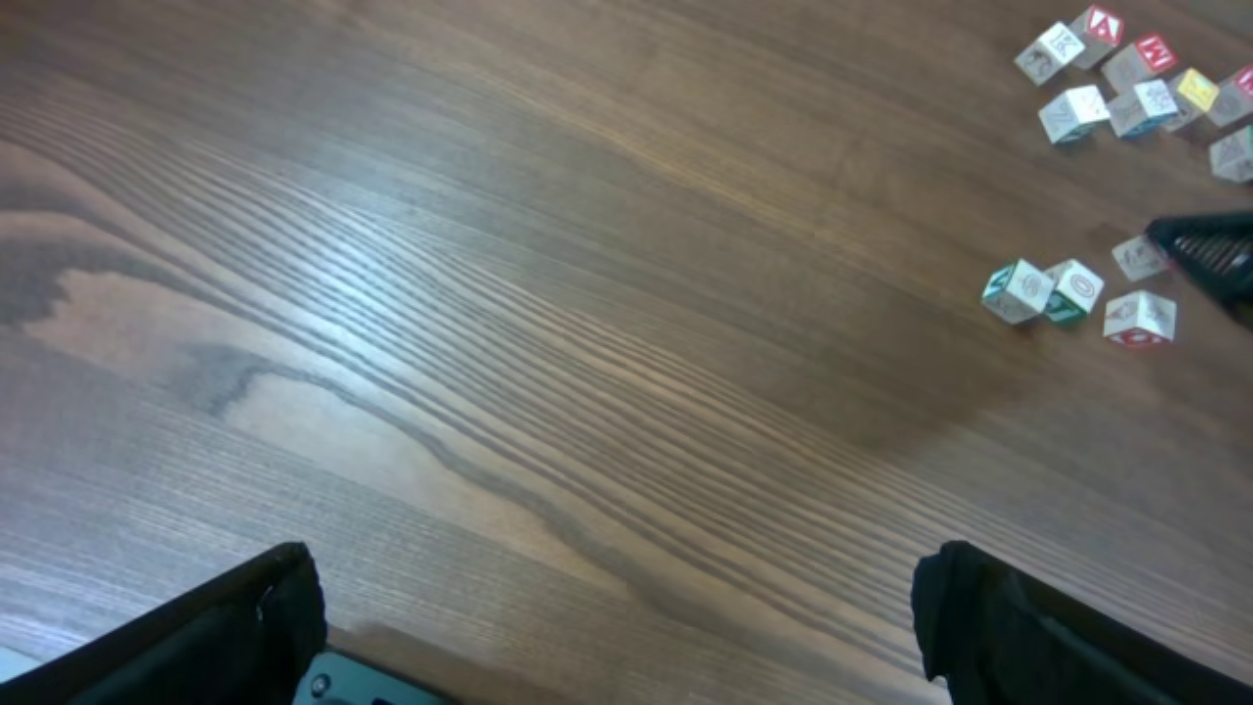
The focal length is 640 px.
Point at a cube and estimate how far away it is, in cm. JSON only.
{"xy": [1015, 292], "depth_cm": 43.6}
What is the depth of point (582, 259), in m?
0.43
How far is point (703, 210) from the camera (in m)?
0.45
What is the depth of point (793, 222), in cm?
45.8
